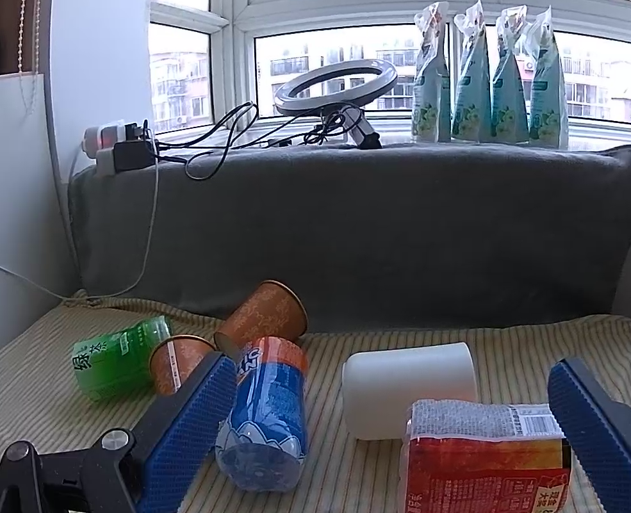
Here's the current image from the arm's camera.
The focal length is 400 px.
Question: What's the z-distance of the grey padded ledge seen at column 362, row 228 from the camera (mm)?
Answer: 468 mm

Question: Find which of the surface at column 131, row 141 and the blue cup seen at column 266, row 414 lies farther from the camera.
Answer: The surface at column 131, row 141

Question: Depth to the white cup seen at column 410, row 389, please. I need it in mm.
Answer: 272 mm

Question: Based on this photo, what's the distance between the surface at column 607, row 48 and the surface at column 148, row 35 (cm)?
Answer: 136.8 cm

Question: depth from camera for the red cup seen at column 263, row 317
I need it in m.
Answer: 0.408 m

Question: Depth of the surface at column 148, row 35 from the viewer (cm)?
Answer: 78.8 cm

